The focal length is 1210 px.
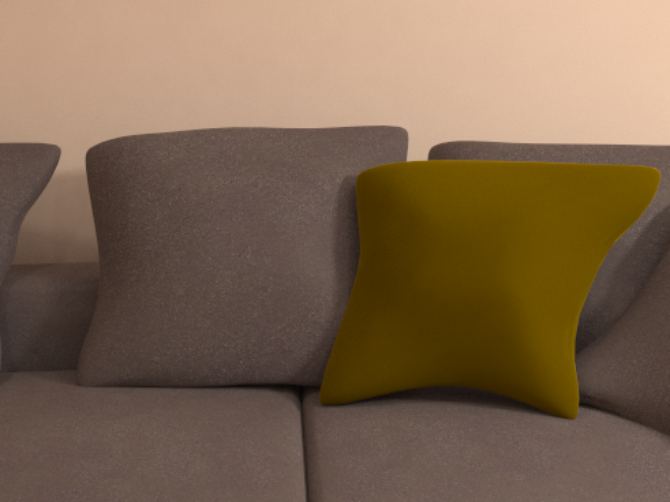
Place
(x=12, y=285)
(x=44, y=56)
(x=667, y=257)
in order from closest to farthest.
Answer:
(x=667, y=257) → (x=12, y=285) → (x=44, y=56)

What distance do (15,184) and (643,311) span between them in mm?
1486

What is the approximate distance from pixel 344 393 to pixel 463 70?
1144mm

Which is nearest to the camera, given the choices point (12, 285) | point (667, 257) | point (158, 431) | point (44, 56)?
point (158, 431)

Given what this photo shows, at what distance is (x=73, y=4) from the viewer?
10.6ft

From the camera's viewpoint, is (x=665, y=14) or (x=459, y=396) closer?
(x=459, y=396)

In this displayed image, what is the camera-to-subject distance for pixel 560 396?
2385 mm

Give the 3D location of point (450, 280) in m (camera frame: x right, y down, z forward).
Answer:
(0.23, 0.06, 2.46)

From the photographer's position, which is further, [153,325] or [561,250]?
[153,325]

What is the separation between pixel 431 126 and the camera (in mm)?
3342

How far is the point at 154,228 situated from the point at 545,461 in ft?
3.41

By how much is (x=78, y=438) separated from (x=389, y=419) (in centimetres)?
63

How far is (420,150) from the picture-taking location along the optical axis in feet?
11.0

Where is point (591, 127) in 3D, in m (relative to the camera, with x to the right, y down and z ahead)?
(0.69, -0.33, 3.36)

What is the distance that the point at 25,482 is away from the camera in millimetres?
2119

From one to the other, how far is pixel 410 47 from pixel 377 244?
0.88 metres

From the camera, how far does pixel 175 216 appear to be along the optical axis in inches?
107

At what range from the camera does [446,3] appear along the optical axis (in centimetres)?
328

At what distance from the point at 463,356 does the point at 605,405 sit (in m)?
0.29

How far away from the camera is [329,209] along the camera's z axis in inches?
108

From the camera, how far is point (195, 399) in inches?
103

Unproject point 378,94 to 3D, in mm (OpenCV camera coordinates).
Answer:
(116, -421, 3319)

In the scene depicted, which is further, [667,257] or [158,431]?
[667,257]
